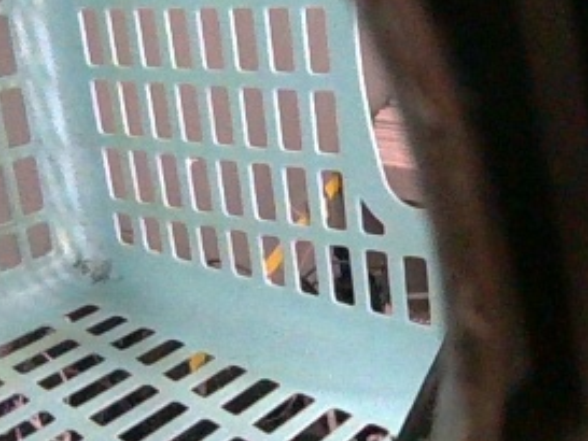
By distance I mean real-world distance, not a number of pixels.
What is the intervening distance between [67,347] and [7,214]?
0.062 metres

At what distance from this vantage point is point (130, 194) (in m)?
0.355

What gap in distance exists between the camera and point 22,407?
31.0 cm

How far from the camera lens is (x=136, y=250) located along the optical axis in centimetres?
36.0

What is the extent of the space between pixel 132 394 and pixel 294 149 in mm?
101

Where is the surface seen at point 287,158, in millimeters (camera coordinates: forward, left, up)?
(300, 2, 22)

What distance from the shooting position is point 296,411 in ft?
0.964

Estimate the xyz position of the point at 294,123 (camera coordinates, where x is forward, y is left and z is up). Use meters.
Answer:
(0.292, -0.001, 0.033)

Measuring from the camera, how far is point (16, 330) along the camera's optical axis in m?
0.350

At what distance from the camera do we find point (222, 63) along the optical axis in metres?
0.306

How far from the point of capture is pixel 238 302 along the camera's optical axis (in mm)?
329

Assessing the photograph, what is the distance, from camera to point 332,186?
0.280 meters

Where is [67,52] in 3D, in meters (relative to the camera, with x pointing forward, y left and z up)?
(0.346, 0.087, 0.066)

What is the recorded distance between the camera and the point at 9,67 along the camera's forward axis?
0.345 m

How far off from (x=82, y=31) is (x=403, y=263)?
0.515 feet

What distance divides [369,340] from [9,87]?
171 millimetres
